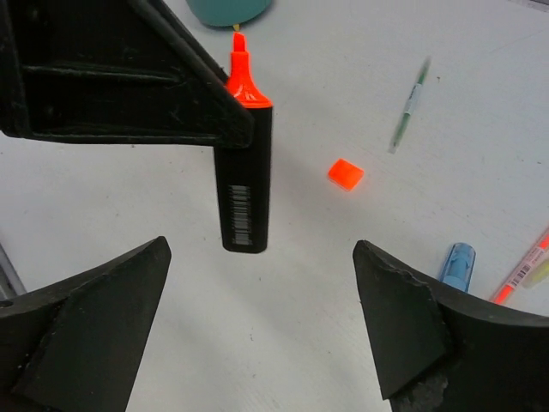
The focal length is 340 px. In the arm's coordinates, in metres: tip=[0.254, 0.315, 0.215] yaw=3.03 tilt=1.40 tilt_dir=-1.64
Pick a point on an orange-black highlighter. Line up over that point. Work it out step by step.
Orange-black highlighter: at (243, 169)
Spot straight below the gripper: (308, 328)
Offset right in the picture: about -0.005 m
Offset up in the picture: about 0.032 m
Picture right, in the arm's axes = (cos(yaw), sin(yaw)) = (cos(3.03), sin(3.03)) = (-0.994, 0.111)
Picture up, in the arm's axes = (-sin(yaw), cos(yaw)) = (-0.111, -0.994)
Move = offset right * picture right + offset up * picture up = -0.005 * (-0.994, 0.111) + 0.032 * (-0.111, -0.994) = (0.001, -0.032) m
Target = tip + move = (0.254, 0.315) + (0.001, -0.032) = (0.255, 0.283) m
Distance to move = sqrt(0.001^2 + (-0.032)^2) = 0.032 m
Lined up to begin with (within 0.02 m)? 0.032 >= 0.02, so no
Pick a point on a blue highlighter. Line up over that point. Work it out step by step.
Blue highlighter: at (456, 272)
Spot straight below the gripper: (308, 328)
Offset right in the picture: about 0.137 m
Offset up in the picture: about 0.043 m
Picture right, in the arm's axes = (cos(yaw), sin(yaw)) = (cos(3.03), sin(3.03)) = (-0.994, 0.111)
Picture up, in the arm's axes = (-sin(yaw), cos(yaw)) = (-0.111, -0.994)
Move = offset right * picture right + offset up * picture up = 0.137 * (-0.994, 0.111) + 0.043 * (-0.111, -0.994) = (-0.141, -0.028) m
Target = tip + move = (0.254, 0.315) + (-0.141, -0.028) = (0.113, 0.287) m
Distance to move = sqrt((-0.141)^2 + (-0.028)^2) = 0.144 m
Lined up to begin with (within 0.02 m)? 0.144 >= 0.02, so no
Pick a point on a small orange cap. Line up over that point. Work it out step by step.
Small orange cap: at (344, 172)
Spot straight below the gripper: (308, 328)
Offset right in the picture: about 0.048 m
Offset up in the picture: about 0.161 m
Picture right, in the arm's axes = (cos(yaw), sin(yaw)) = (cos(3.03), sin(3.03)) = (-0.994, 0.111)
Picture up, in the arm's axes = (-sin(yaw), cos(yaw)) = (-0.111, -0.994)
Move = offset right * picture right + offset up * picture up = 0.048 * (-0.994, 0.111) + 0.161 * (-0.111, -0.994) = (-0.066, -0.155) m
Target = tip + move = (0.254, 0.315) + (-0.066, -0.155) = (0.188, 0.160) m
Distance to move = sqrt((-0.066)^2 + (-0.155)^2) = 0.168 m
Lined up to begin with (within 0.02 m)? 0.168 >= 0.02, so no
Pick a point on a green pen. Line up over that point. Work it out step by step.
Green pen: at (414, 96)
Spot straight below the gripper: (308, 328)
Offset right in the picture: about 0.142 m
Offset up in the picture: about 0.262 m
Picture right, in the arm's axes = (cos(yaw), sin(yaw)) = (cos(3.03), sin(3.03)) = (-0.994, 0.111)
Picture up, in the arm's axes = (-sin(yaw), cos(yaw)) = (-0.111, -0.994)
Move = offset right * picture right + offset up * picture up = 0.142 * (-0.994, 0.111) + 0.262 * (-0.111, -0.994) = (-0.170, -0.245) m
Target = tip + move = (0.254, 0.315) + (-0.170, -0.245) = (0.084, 0.070) m
Distance to move = sqrt((-0.170)^2 + (-0.245)^2) = 0.298 m
Lined up to begin with (within 0.02 m)? 0.298 >= 0.02, so no
